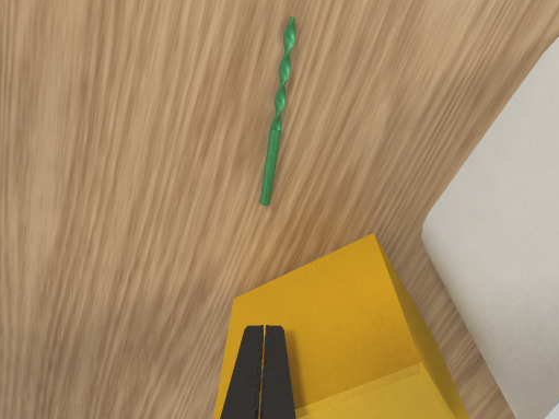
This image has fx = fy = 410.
finger-to-cube at 354,359 gap (centimetres) = 2.7
TCP correction for the drill bit at 277,119 (centimetres; positive means left and down) = (-0.3, -5.2)
point 243,234 offset from gripper (L/R) (centimetres; count left as positive) = 0.9
required vertical end effector shift to point 243,234, wrist frame (centimetres; count down as positive) = -0.9
